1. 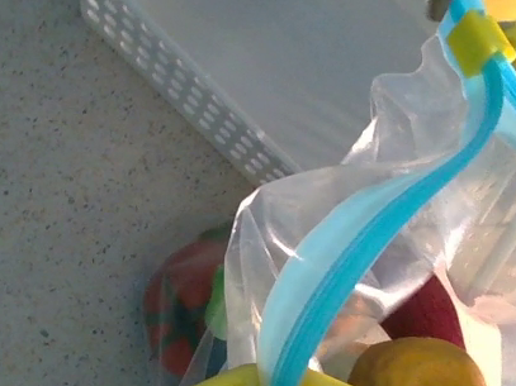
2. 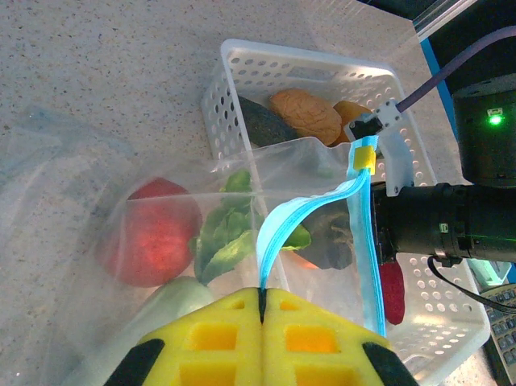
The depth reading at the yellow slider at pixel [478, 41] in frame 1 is 101 mm.
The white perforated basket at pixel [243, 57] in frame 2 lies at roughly 290 mm from the camera.
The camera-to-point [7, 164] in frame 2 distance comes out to 238 mm.
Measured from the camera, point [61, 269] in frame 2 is 236 mm away.
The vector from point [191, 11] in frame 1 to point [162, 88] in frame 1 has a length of 78 mm.
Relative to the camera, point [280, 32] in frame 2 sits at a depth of 441 mm.
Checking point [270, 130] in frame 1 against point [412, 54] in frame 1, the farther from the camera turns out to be point [412, 54] in frame 1.
